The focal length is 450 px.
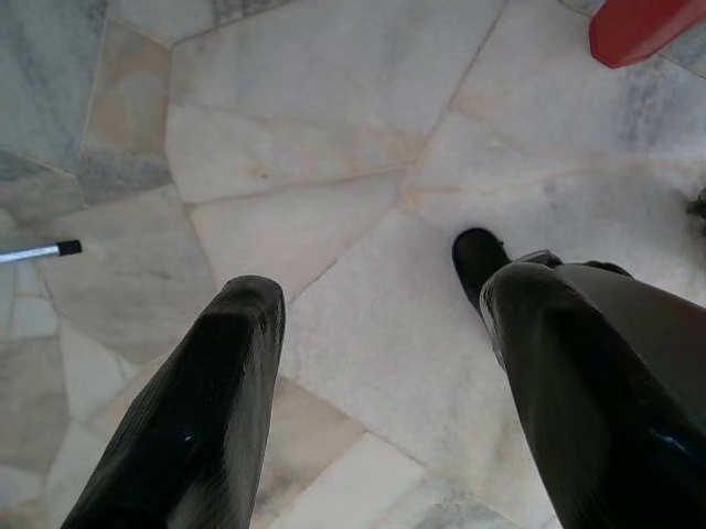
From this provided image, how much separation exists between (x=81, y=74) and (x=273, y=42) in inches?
11.94

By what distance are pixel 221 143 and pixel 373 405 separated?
0.443m

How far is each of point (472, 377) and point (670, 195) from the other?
351 mm

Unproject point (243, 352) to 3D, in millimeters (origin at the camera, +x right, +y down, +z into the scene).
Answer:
(-17, 13, 66)

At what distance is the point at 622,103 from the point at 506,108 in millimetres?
144

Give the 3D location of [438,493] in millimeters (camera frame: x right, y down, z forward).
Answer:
(119, 344, 676)

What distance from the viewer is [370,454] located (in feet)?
2.248

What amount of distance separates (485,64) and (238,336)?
24.15 inches

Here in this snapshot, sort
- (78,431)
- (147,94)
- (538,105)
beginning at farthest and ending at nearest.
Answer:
(78,431) > (147,94) > (538,105)

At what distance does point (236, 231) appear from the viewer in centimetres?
66.5

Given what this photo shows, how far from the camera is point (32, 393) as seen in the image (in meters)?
0.800

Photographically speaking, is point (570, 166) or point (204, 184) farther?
point (204, 184)

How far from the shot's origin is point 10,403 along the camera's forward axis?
2.679 ft

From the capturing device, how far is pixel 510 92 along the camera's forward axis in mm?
588

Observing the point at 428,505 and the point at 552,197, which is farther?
the point at 428,505

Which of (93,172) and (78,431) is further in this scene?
(78,431)

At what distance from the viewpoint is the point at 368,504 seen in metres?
0.701

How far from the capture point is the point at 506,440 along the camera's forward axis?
64.2 cm

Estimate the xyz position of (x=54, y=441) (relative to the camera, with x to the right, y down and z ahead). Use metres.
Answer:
(-0.552, 0.320, 0.812)

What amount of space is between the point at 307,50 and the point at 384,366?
457 mm

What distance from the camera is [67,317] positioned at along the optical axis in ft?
2.456

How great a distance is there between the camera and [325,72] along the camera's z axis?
2.011 ft

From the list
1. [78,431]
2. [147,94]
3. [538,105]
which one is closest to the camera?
[538,105]
